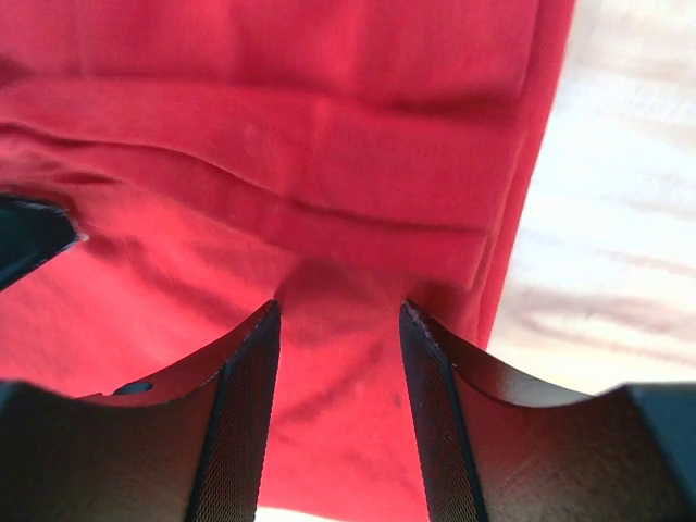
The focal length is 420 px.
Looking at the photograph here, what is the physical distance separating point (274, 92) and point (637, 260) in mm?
123

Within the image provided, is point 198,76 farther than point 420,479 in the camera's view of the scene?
No

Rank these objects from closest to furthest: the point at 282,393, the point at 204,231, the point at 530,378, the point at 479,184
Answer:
the point at 530,378, the point at 479,184, the point at 204,231, the point at 282,393

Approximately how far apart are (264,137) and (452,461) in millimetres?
95

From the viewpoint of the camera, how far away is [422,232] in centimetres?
12.5

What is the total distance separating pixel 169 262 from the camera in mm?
148

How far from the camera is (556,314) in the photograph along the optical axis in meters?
0.14

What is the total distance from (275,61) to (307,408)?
0.411 ft

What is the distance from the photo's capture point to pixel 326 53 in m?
0.11

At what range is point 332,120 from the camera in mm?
115

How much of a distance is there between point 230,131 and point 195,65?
21 millimetres

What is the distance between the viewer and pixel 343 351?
153 millimetres

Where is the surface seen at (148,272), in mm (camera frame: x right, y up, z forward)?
(-70, -5, 151)

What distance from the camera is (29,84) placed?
134 millimetres

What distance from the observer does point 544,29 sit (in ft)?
0.33

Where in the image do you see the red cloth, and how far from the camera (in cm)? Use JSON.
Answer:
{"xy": [325, 163], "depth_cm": 12.0}

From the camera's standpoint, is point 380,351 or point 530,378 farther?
point 380,351

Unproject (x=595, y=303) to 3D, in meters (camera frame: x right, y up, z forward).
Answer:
(0.085, -0.015, 0.141)
